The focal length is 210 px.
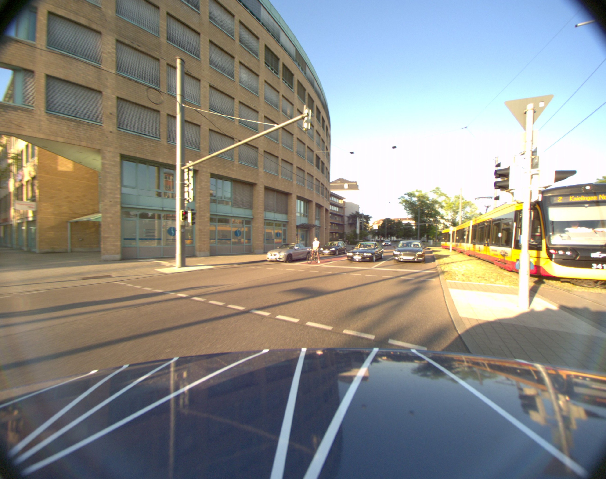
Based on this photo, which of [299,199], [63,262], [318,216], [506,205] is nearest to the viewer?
[506,205]

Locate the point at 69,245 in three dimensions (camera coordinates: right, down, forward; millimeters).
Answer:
(-21652, 336, 19652)

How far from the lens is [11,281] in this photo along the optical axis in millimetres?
8529

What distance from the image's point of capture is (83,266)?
39.7 ft

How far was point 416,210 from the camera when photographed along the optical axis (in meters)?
77.7

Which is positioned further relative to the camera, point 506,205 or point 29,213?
point 29,213

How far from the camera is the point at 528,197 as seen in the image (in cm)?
448

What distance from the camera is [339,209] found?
74949mm

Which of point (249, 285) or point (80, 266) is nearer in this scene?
point (249, 285)

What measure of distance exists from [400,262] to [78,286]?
16120 millimetres

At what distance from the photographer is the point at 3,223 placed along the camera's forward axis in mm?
32418

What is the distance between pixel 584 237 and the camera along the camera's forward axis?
6.81 metres

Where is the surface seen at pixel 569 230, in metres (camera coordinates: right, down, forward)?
(9.47, -0.42, 7.60)

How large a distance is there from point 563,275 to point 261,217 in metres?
19.2

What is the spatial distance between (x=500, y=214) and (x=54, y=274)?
21.7 meters

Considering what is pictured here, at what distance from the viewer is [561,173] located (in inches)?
167

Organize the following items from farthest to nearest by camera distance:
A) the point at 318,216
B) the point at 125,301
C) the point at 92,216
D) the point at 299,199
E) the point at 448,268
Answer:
1. the point at 318,216
2. the point at 299,199
3. the point at 92,216
4. the point at 448,268
5. the point at 125,301

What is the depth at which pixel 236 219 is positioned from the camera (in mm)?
19740

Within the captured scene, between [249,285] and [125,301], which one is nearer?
[125,301]

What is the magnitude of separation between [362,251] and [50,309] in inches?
549

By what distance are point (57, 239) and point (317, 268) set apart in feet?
78.1

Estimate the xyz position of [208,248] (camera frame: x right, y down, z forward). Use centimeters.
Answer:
(-770, 55, 1716)

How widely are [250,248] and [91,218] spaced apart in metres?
13.1
